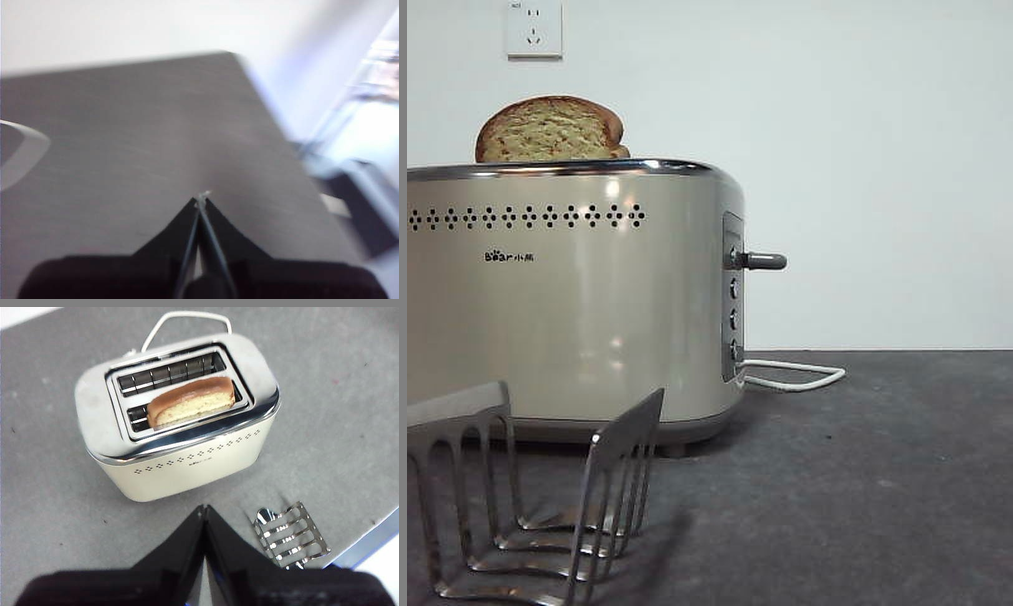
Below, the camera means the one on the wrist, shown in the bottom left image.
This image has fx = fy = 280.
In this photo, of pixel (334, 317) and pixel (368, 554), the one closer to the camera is pixel (368, 554).
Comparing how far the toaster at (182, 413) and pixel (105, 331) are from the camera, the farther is pixel (105, 331).
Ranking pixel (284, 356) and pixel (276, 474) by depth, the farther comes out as pixel (284, 356).
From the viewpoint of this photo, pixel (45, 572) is 16.9 in away.
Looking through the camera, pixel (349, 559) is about 17.6 in away.
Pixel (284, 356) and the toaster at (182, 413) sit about 15.1 in from each other.
